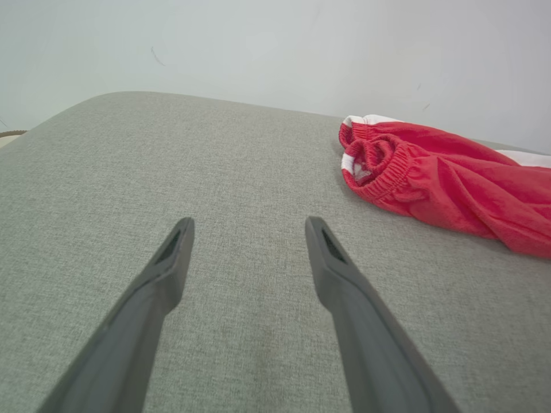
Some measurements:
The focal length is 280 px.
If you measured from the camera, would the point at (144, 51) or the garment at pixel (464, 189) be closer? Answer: garment at pixel (464, 189)
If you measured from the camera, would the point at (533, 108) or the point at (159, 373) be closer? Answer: point at (159, 373)
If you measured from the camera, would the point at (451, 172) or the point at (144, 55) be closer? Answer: point at (451, 172)
